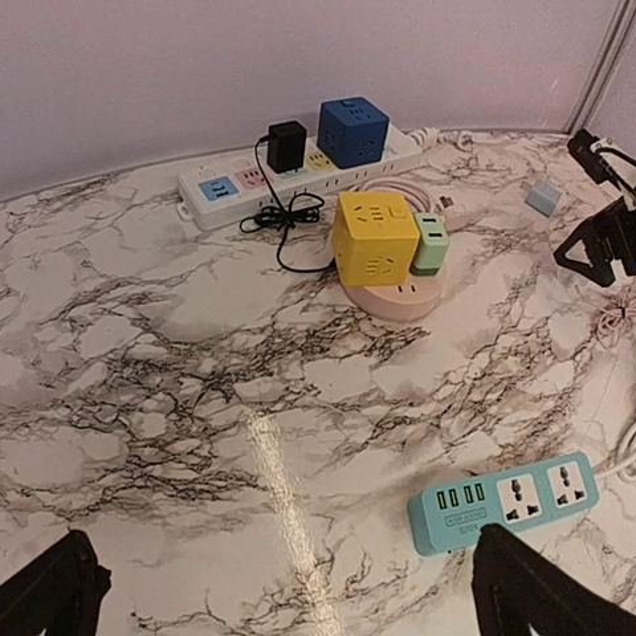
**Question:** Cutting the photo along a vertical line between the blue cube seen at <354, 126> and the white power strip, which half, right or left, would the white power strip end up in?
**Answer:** left

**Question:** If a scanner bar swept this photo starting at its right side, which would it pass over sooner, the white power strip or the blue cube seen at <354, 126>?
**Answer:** the blue cube

